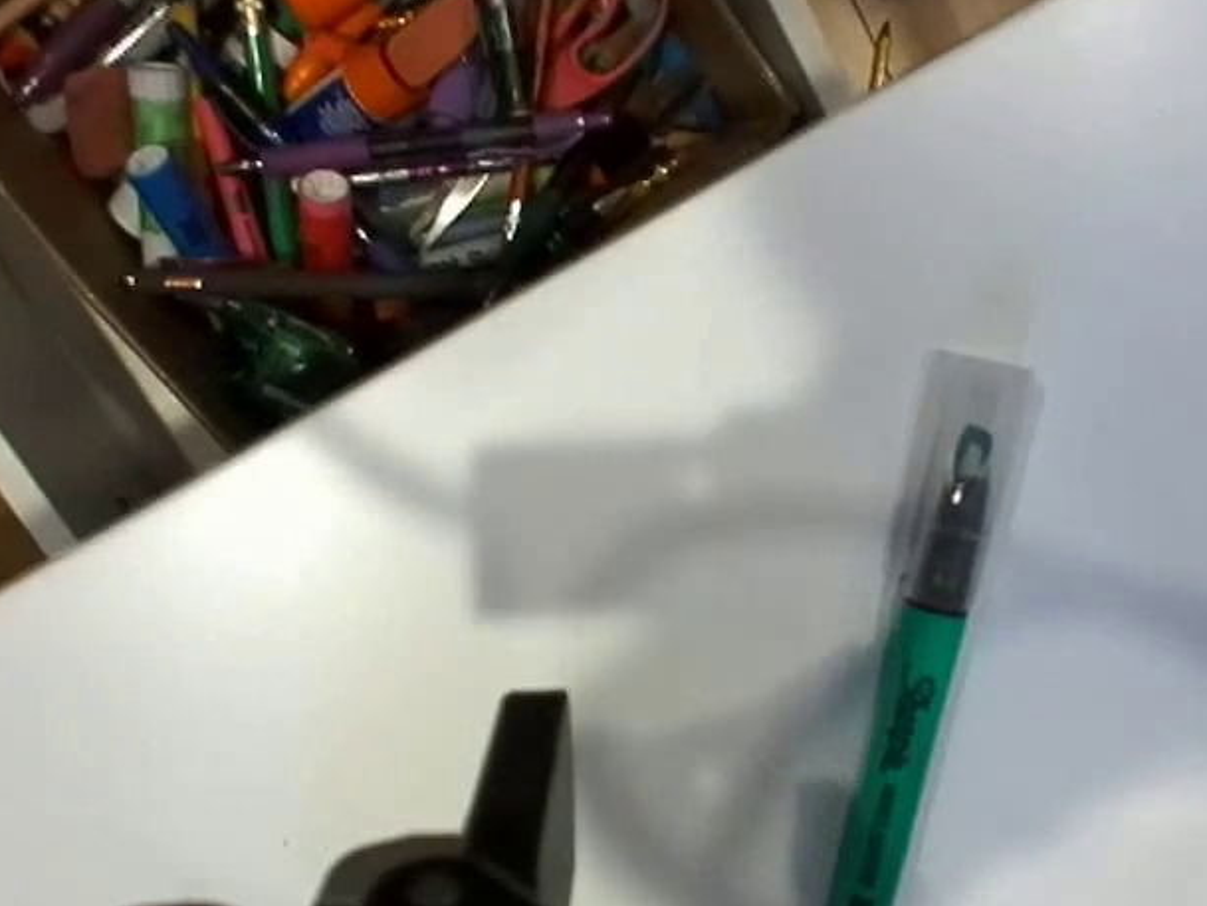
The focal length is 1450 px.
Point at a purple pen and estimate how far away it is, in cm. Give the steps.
Position in the image: (357, 153)
Endpoints: (230, 166), (607, 125)
Span in the image = √((607 − 230)² + (166 − 125)²) = 379 px
Real span ≈ 13.5 cm
Depth = focal length × real span ÷ span in the image = 1450 × 13.5 ÷ 379 = 51.6 cm
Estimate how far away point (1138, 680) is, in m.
0.253
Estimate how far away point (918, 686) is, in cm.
23.9
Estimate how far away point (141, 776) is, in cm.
23.6
